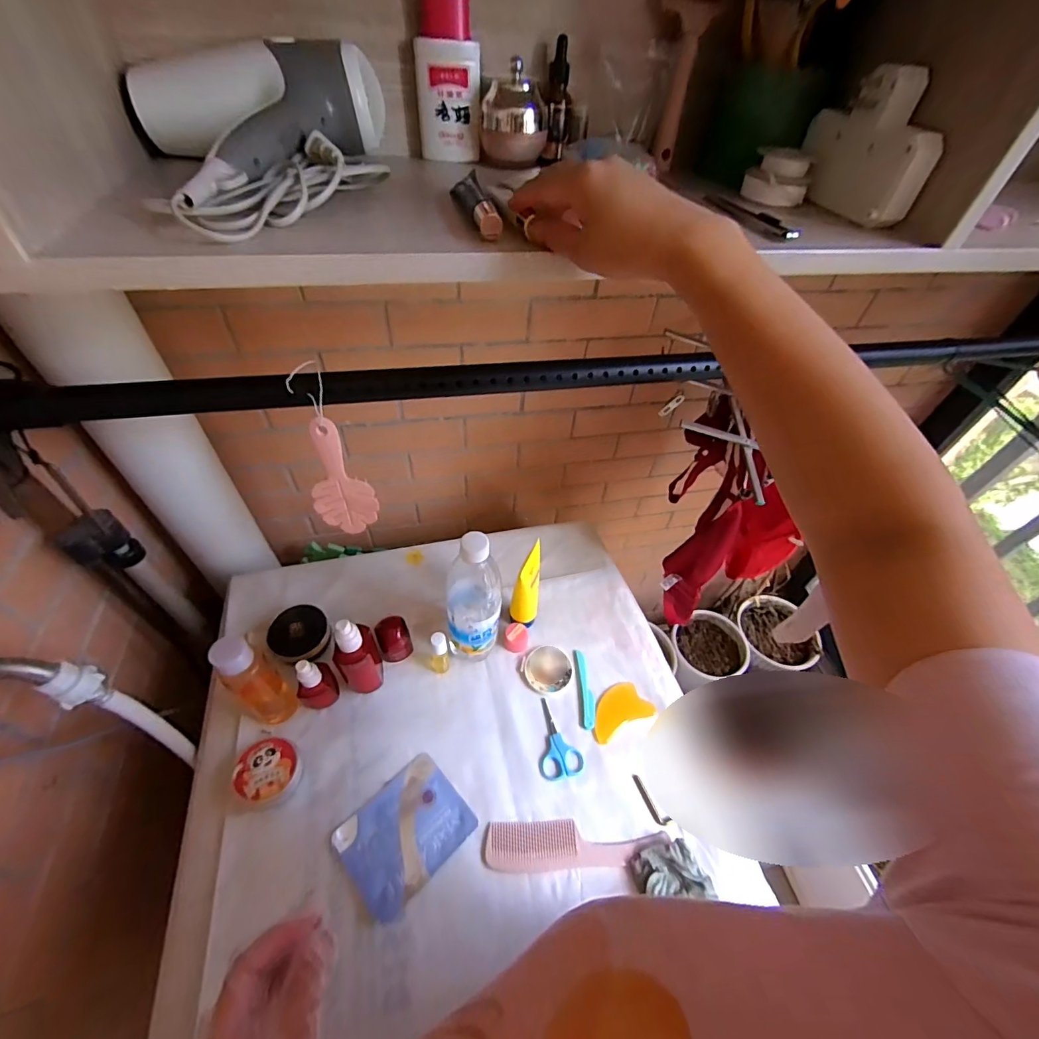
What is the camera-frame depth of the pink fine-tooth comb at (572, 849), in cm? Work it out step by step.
Opposite edges: (483, 845), (670, 838)
True size across the line of sight ≈ 20.5 cm
Apparent size = √((670 − 483)² + (845 − 838)²) = 187 px
Focal length ≈ 460 px
Distance = focal length × true size / apparent size = 460 × 20.5 / 187 = 50.4 cm
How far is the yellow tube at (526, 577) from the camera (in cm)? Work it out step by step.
Opposite edges: (537, 538), (527, 625)
True size across the line of sight ≈ 12.0 cm
Apparent size = √((537 − 527)² + (625 − 538)²) = 88 px
Distance = focal length × true size / apparent size = 460 × 12.0 / 88 = 62.7 cm
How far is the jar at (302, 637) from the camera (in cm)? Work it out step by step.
Opposite edges: (266, 635), (330, 635)
True size across the line of sight ≈ 8.7 cm
Apparent size = 330 − 266 = 64 px
Distance = focal length × true size / apparent size = 460 × 8.7 / 64 = 62.5 cm
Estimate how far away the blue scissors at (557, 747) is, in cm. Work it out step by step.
Opposite edges: (545, 699), (543, 777)
True size across the line of sight ≈ 9.7 cm
Apparent size = √((545 − 543)² + (777 − 699)²) = 78 px
Distance = focal length × true size / apparent size = 460 × 9.7 / 78 = 57.2 cm
